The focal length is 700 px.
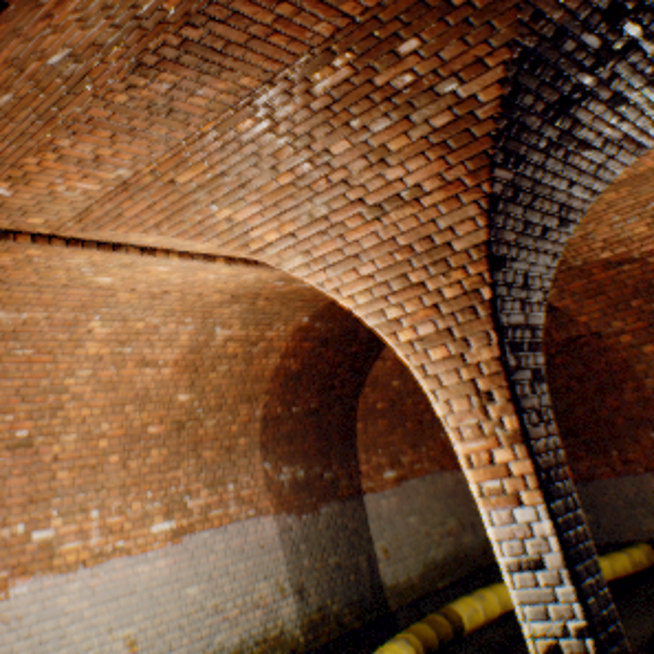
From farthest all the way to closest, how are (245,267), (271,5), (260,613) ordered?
1. (260,613)
2. (245,267)
3. (271,5)

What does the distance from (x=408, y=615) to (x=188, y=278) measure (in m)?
7.17

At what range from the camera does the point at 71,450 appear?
25.5 ft

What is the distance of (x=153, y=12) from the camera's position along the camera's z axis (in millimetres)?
2984

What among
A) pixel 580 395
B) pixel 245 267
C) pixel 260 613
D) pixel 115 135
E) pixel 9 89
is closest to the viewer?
pixel 9 89

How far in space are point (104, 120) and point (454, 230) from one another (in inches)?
94.1

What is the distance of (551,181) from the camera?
5.22 meters

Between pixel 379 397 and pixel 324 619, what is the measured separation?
365 centimetres

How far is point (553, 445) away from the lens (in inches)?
212

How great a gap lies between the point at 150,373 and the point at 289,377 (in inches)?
106

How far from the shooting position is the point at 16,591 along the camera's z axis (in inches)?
279

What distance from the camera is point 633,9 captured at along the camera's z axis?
4260mm

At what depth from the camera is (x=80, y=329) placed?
7180 mm

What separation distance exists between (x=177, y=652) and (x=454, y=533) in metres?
6.57

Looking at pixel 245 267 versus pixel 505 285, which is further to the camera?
pixel 245 267

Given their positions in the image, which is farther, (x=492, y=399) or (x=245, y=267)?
(x=245, y=267)

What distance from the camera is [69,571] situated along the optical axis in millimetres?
7597

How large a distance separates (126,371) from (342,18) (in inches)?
218

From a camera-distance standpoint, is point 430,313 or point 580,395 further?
point 580,395

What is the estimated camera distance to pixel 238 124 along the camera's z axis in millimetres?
4309

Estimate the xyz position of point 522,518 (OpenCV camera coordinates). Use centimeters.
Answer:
(119, 116, 516)

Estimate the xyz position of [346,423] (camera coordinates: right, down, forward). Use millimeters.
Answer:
(221, 1454, 12041)

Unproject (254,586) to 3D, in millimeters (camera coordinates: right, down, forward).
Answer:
(-1012, 3198, 9670)
